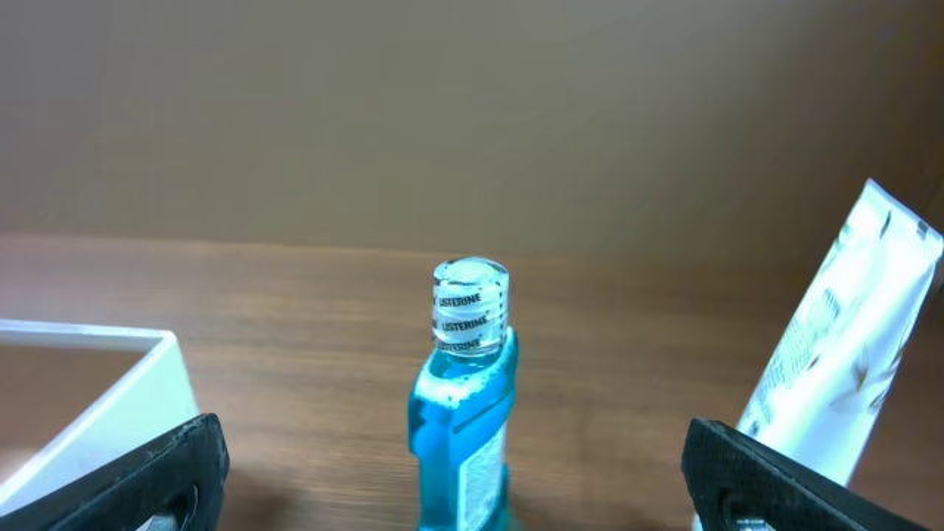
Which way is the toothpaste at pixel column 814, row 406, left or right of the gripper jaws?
right
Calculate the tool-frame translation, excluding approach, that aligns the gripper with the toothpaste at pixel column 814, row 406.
5.2 in to the right / 2.1 in down
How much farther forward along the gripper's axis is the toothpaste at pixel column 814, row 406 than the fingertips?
about 2.8 in
